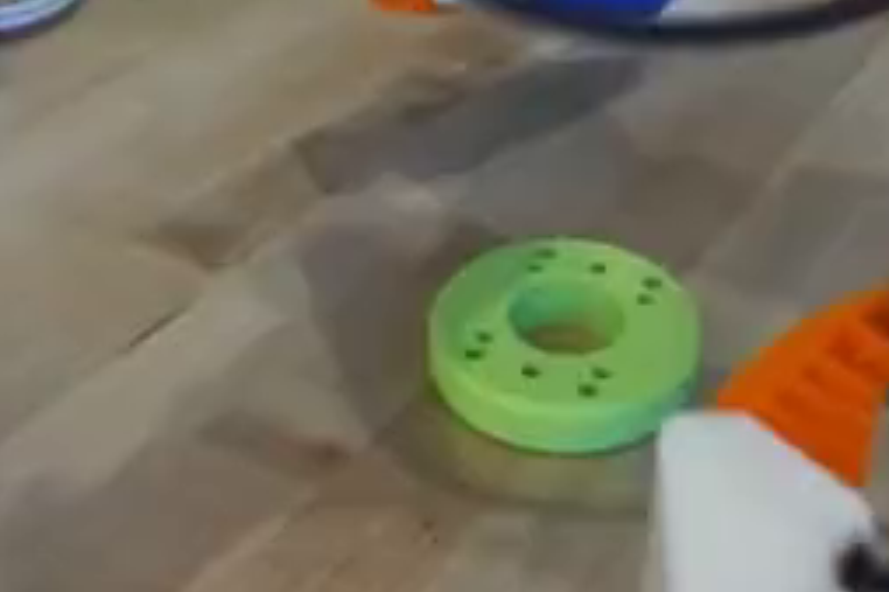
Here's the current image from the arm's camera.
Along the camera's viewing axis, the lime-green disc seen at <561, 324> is 43.1 centimetres out.
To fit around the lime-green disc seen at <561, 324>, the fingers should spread 8.4 centimetres.
